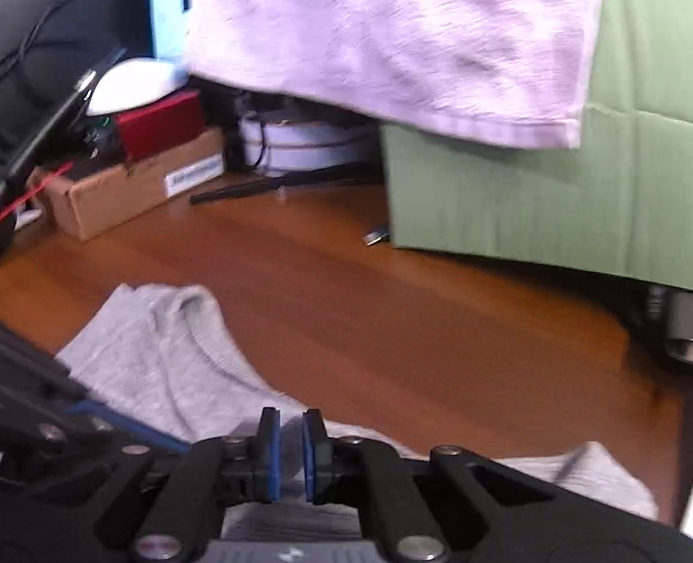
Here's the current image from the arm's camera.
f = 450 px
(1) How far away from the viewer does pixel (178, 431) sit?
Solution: 16 cm.
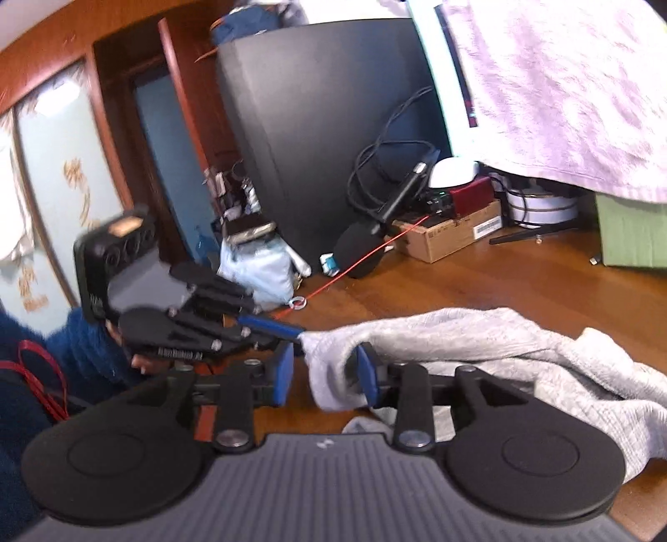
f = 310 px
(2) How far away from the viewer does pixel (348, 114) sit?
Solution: 45 cm.
